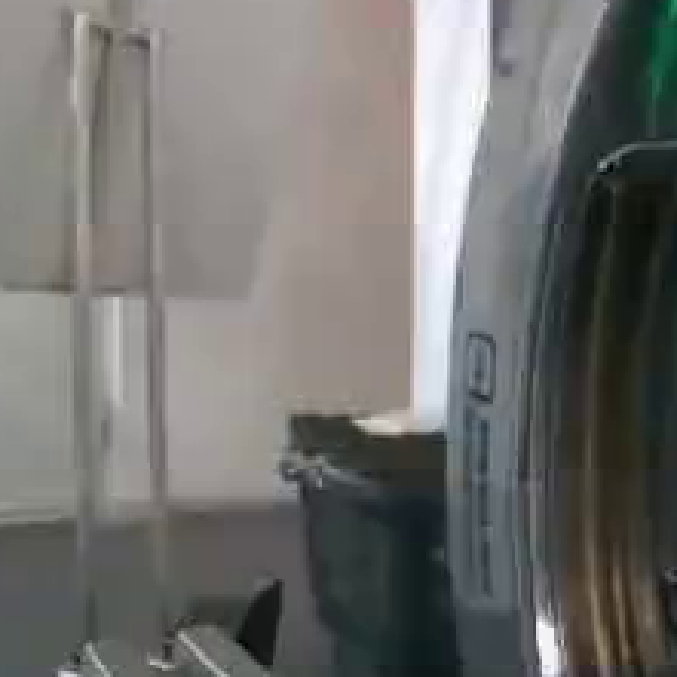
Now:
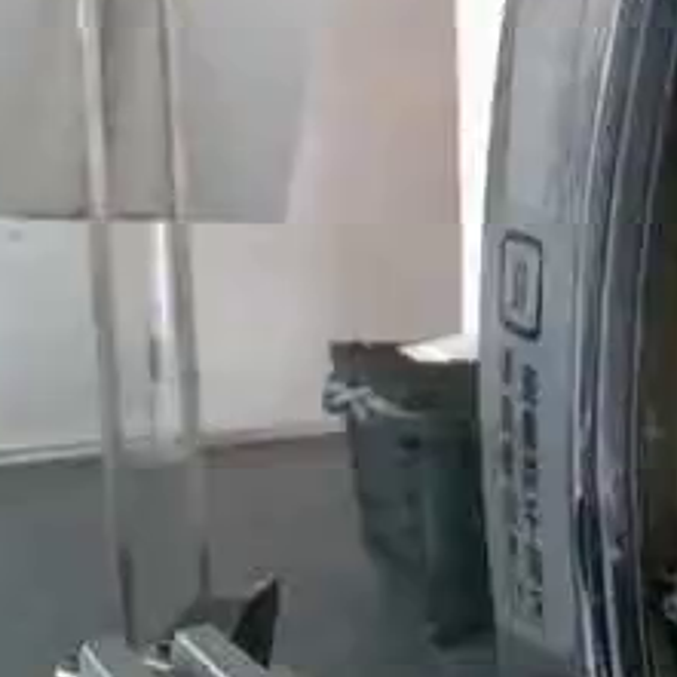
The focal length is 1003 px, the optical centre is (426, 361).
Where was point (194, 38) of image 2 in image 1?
[176, 129]
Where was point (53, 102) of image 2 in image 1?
[44, 184]
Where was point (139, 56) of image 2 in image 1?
[125, 145]
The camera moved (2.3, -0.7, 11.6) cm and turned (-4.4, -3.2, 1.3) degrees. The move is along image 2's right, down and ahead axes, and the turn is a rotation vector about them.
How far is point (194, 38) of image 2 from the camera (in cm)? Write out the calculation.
In image 1: (176, 129)
Lens distortion: small
Corrected for the turn = (176, 129) rotated by (4.4, 3.2, -1.3) degrees = (224, 55)
Disparity in x = 224 - 194 = 30 px
Pixels from centre = 224 - 426 = -202 px
Depth = (focal length · move right - pixels from centre · move ahead) / disparity = (1003 · 2.3 - (-202) · 11.6) / 30 = (2306.9 - (-2343.2)) / 30 = 4650.1 / 30 = 155.0 cm
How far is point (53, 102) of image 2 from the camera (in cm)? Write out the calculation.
In image 1: (44, 184)
Lens distortion: small
Corrected for the turn = (44, 184) rotated by (4.4, 3.2, -1.3) degrees = (97, 116)
Disparity in x = 97 - 53 = 44 px
Pixels from centre = 97 - 426 = -329 px
Depth = (focal length · move right - pixels from centre · move ahead) / disparity = (1003 · 2.3 - (-329) · 11.6) / 44 = (2306.9 - (-3816.4)) / 44 = 6123.3 / 44 = 139.2 cm
